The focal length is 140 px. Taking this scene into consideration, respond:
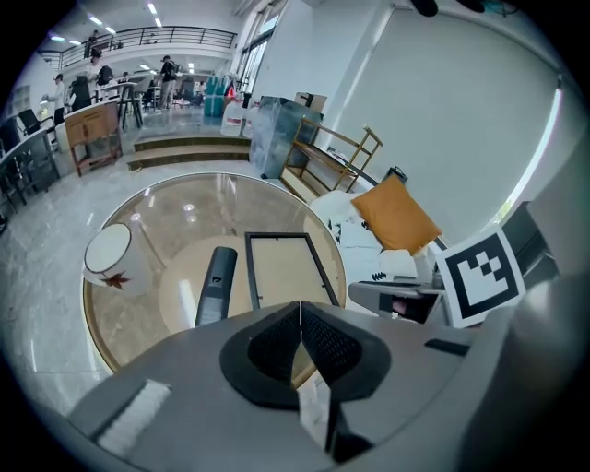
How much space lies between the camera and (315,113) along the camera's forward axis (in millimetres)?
1104

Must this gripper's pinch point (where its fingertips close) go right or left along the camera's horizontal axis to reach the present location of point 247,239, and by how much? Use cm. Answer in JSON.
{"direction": "left", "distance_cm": 10.7}

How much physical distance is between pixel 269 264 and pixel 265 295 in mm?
61

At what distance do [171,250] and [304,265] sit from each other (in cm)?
48.3

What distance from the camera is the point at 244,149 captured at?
161.6cm

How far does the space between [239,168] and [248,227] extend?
1207 mm

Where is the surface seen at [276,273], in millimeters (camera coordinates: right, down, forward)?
(-37, 71, 248)

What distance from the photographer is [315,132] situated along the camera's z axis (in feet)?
4.19

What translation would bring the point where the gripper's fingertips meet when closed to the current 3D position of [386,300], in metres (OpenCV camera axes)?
(0.090, 0.018, 0.018)

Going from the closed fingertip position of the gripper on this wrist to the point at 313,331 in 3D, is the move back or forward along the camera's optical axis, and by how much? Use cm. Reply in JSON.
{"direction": "back", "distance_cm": 2.7}

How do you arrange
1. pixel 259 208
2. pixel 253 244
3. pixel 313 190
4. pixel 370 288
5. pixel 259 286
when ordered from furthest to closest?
1. pixel 313 190
2. pixel 259 208
3. pixel 253 244
4. pixel 259 286
5. pixel 370 288

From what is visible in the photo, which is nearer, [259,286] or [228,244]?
[259,286]

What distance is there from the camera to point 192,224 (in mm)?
443

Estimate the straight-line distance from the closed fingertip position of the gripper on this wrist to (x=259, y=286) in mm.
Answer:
137

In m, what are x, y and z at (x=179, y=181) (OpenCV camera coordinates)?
(-0.371, -0.170, 0.348)

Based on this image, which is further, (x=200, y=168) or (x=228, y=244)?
(x=200, y=168)

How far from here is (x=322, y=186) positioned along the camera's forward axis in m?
1.42

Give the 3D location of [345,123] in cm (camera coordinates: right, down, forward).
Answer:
(54.2, -123.6, 126.6)

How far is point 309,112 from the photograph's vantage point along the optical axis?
1.07 m

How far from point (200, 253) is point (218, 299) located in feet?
1.23

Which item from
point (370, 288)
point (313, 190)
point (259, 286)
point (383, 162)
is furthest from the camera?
point (313, 190)

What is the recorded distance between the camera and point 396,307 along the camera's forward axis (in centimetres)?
11.9

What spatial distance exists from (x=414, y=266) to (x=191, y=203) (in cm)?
108.2

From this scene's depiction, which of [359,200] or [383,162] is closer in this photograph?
[359,200]

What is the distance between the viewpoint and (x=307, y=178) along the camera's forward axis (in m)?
1.55

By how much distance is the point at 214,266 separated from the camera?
204mm

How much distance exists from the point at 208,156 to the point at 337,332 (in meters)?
1.87
